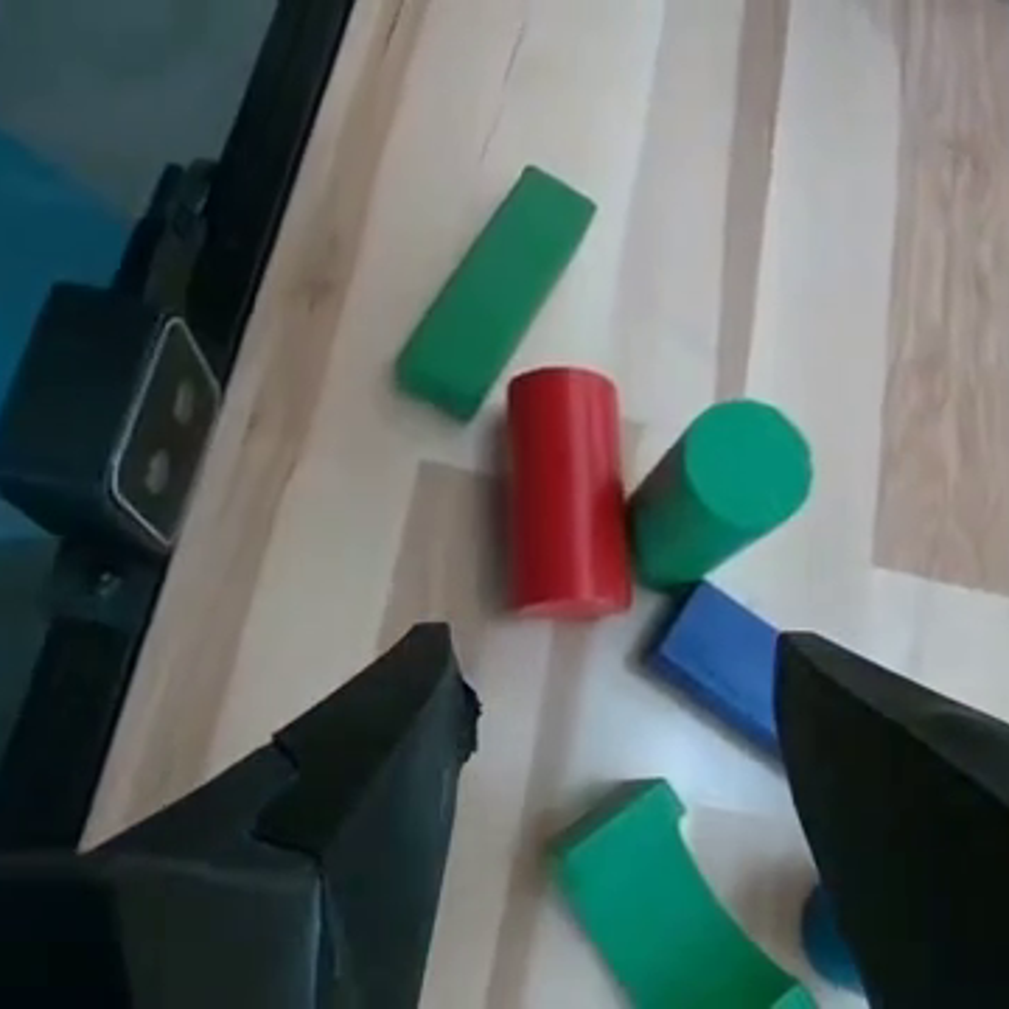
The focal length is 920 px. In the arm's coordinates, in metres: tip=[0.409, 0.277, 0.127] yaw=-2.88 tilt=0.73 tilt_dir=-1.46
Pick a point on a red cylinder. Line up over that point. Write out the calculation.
Red cylinder: at (567, 491)
Where the gripper would land: (517, 763)
Offset right in the image ~ 0.008 m
Offset up in the image ~ 0.061 m
Image right, in the arm's axes = (cos(yaw), sin(yaw)) = (cos(-2.88), sin(-2.88)) = (-0.966, -0.259)
Image up, in the arm's axes = (-sin(yaw), cos(yaw)) = (0.259, -0.966)
Move = offset right * image right + offset up * image up = 0.008 * (-0.966, -0.259) + 0.061 * (0.259, -0.966) = (0.008, -0.061) m
Goal = tip + move = (0.409, 0.277) + (0.008, -0.061) = (0.417, 0.216) m
Distance to move = sqrt(0.008**2 + (-0.061)**2) = 0.062 m
Lined up before the move (within 0.02 m)? 0.062 >= 0.02, so no
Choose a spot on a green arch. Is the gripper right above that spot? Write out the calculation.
Green arch: at (662, 884)
Where the gripper would land: (517, 763)
Offset right in the image ~ 0.033 m
Offset up in the image ~ -0.027 m
Image right, in the arm's axes = (cos(yaw), sin(yaw)) = (cos(-2.88), sin(-2.88)) = (-0.966, -0.259)
Image up, in the arm's axes = (-sin(yaw), cos(yaw)) = (0.259, -0.966)
Move = offset right * image right + offset up * image up = 0.033 * (-0.966, -0.259) + (-0.027) * (0.259, -0.966) = (-0.039, 0.018) m
Goal = tip + move = (0.409, 0.277) + (-0.039, 0.018) = (0.370, 0.295) m
Distance to move = sqrt((-0.039)**2 + 0.018**2) = 0.043 m
Lined up (within 0.02 m)? 0.043 >= 0.02, so no
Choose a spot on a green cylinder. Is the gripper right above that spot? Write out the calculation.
Green cylinder: at (718, 491)
Where the gripper would land: (517, 763)
Offset right in the image ~ 0.035 m
Offset up in the image ~ 0.050 m
Image right, in the arm's axes = (cos(yaw), sin(yaw)) = (cos(-2.88), sin(-2.88)) = (-0.966, -0.259)
Image up, in the arm's axes = (-sin(yaw), cos(yaw)) = (0.259, -0.966)
Move = offset right * image right + offset up * image up = 0.035 * (-0.966, -0.259) + 0.050 * (0.259, -0.966) = (-0.021, -0.057) m
Goal = tip + move = (0.409, 0.277) + (-0.021, -0.057) = (0.388, 0.220) m
Distance to move = sqrt((-0.021)**2 + (-0.057)**2) = 0.061 m
Lined up (within 0.02 m)? 0.061 >= 0.02, so no
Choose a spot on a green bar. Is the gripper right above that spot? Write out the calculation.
Green bar: at (500, 290)
Where the gripper would land: (517, 763)
Offset right in the image ~ -0.008 m
Offset up in the image ~ 0.122 m
Image right, in the arm's axes = (cos(yaw), sin(yaw)) = (cos(-2.88), sin(-2.88)) = (-0.966, -0.259)
Image up, in the arm's axes = (-sin(yaw), cos(yaw)) = (0.259, -0.966)
Move = offset right * image right + offset up * image up = -0.008 * (-0.966, -0.259) + 0.122 * (0.259, -0.966) = (0.039, -0.116) m
Goal = tip + move = (0.409, 0.277) + (0.039, -0.116) = (0.448, 0.161) m
Distance to move = sqrt(0.039**2 + (-0.116)**2) = 0.122 m
Lined up (within 0.02 m)? 0.122 >= 0.02, so no
